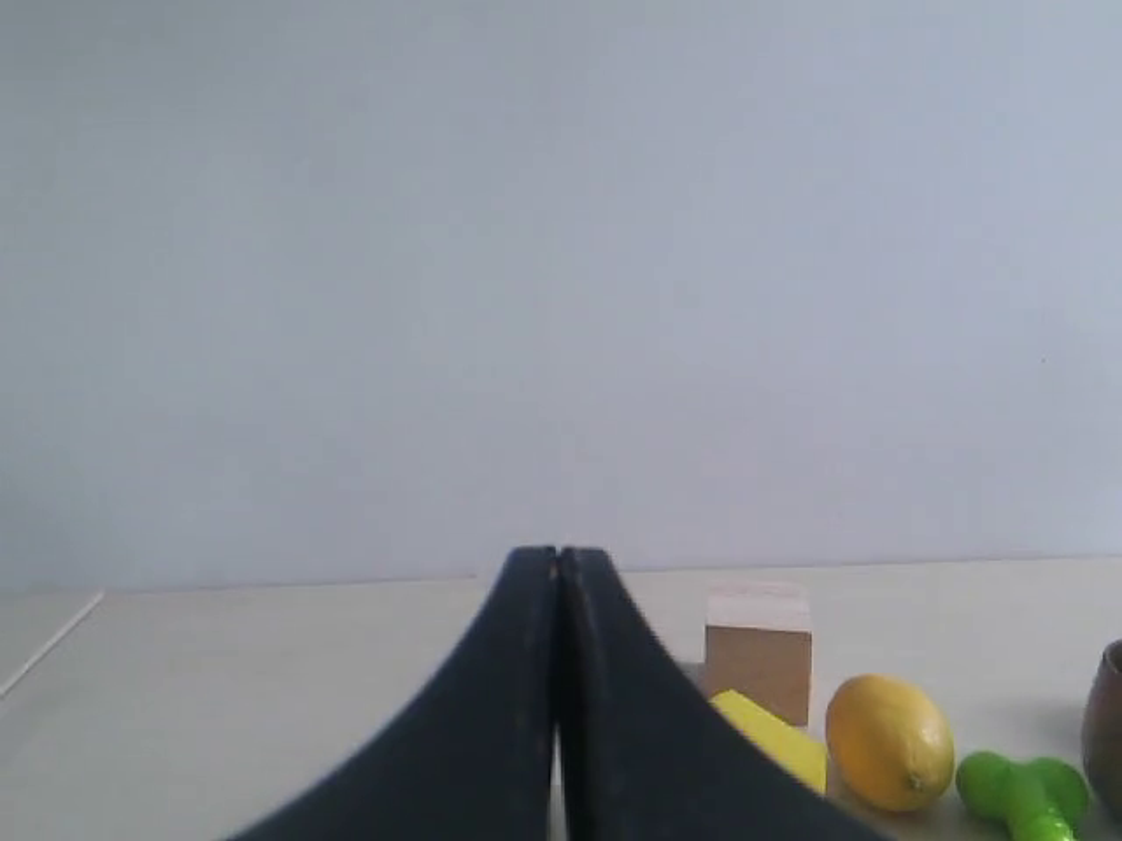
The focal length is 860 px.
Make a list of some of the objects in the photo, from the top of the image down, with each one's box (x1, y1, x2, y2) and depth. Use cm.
- brown box: [701, 582, 812, 727], 49.7 cm
- brown cup: [1082, 640, 1122, 822], 41.6 cm
- green toy: [955, 752, 1090, 841], 40.4 cm

